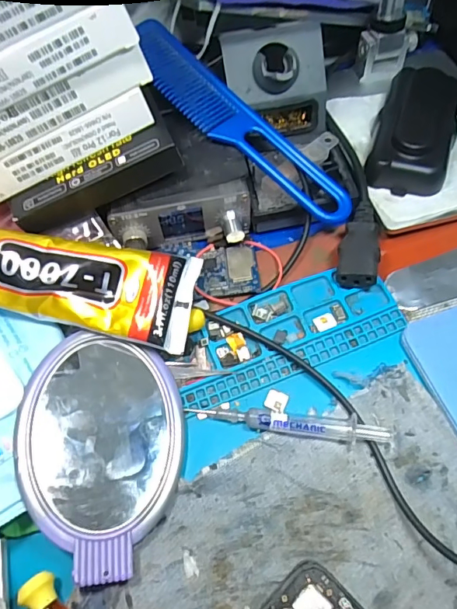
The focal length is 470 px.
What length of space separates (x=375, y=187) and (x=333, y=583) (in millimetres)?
227

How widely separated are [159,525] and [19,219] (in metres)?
0.18

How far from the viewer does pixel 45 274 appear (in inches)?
9.76

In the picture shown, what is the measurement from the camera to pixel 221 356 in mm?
268

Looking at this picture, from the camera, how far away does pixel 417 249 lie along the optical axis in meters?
0.29

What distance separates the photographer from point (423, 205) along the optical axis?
0.29 metres

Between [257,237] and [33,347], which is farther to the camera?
[257,237]

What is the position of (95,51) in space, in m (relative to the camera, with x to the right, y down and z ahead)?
(-0.064, -0.122, 0.226)

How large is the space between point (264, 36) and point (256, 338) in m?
0.20

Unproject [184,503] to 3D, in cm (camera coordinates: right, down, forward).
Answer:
(-2.2, 10.0, 23.6)

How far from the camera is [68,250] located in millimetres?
255

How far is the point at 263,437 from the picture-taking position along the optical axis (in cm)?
24.7

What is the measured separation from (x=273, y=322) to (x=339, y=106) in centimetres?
18.0

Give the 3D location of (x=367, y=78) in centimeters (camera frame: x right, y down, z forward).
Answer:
(10.7, -17.5, 36.4)

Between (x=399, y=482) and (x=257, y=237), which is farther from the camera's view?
(x=257, y=237)

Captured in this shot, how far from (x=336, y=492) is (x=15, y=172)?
24.2cm

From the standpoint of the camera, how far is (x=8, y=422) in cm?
23.3

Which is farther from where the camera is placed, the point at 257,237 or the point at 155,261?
the point at 257,237

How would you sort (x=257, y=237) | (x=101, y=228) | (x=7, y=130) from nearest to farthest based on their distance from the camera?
(x=7, y=130), (x=101, y=228), (x=257, y=237)

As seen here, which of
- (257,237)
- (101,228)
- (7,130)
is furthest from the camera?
(257,237)

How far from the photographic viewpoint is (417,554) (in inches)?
8.60

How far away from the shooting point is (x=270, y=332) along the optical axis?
0.890 ft

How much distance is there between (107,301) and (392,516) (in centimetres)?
18.1
